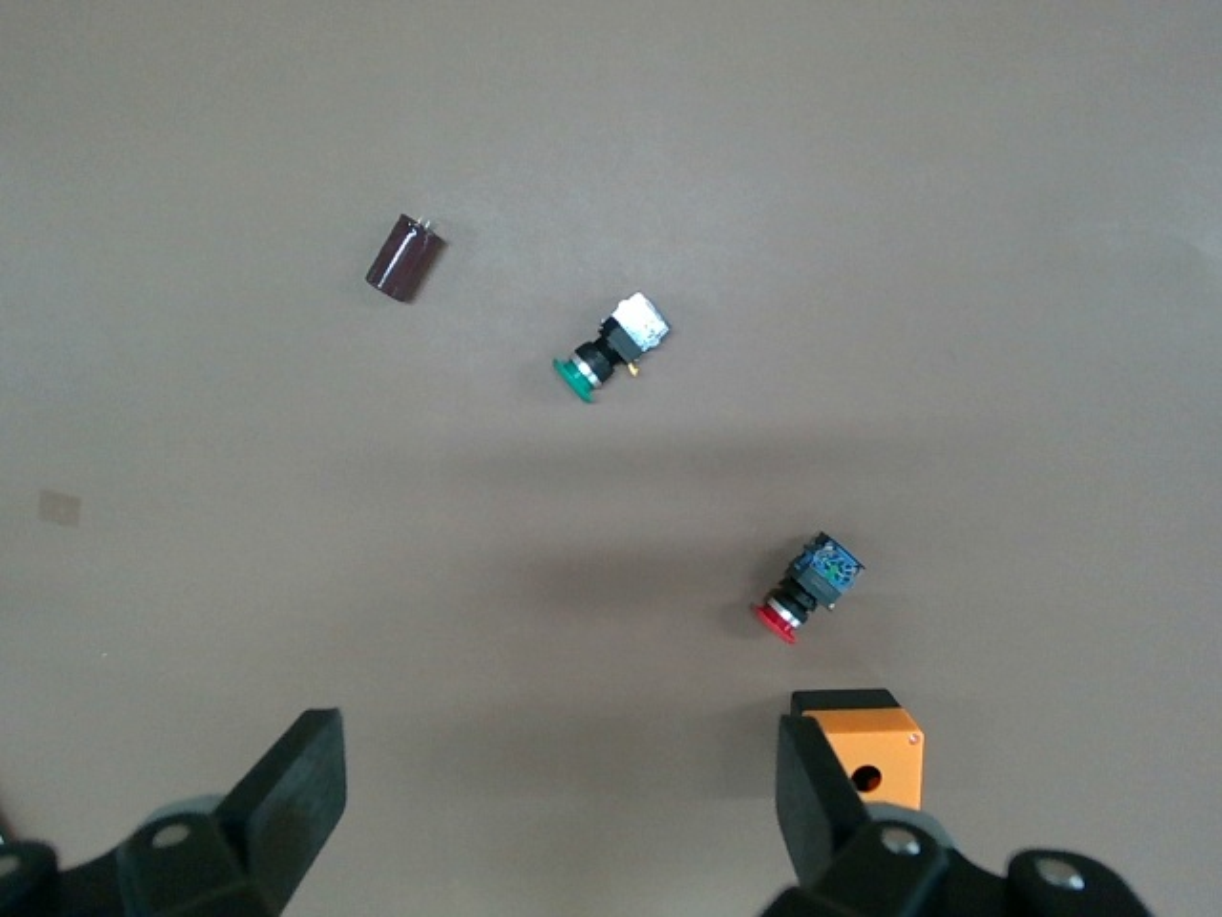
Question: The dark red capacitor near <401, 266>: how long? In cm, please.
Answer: 5.3

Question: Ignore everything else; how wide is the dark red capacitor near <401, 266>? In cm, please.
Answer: 3.1

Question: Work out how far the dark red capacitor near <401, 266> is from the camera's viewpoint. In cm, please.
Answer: 48.7

